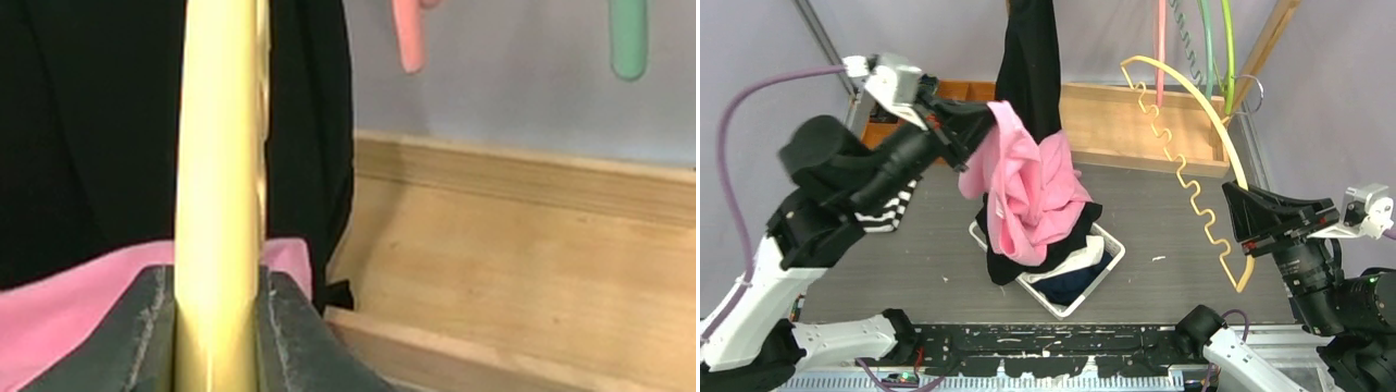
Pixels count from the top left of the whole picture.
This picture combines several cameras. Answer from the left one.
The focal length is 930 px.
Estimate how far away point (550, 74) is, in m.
0.844
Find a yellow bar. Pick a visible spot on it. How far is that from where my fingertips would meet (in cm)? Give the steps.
Where the fingertips would meet: pixel (214, 289), depth ≈ 14.9 cm
Yellow bar: pixel (218, 310), depth ≈ 12.2 cm
Ahead = object depth - fingertip depth = 12.2 - 14.9 = -2.7 cm
Right of the fingertips ≈ 0.1 cm
Down from the fingertips ≈ 0.0 cm
Total distance = sqrt(ahead^2 + right^2 + down^2) = sqrt((-2.7)^2 + 0.1^2 + 0.0^2) = 2.7 cm
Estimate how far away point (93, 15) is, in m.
0.555
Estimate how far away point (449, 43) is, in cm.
87.0
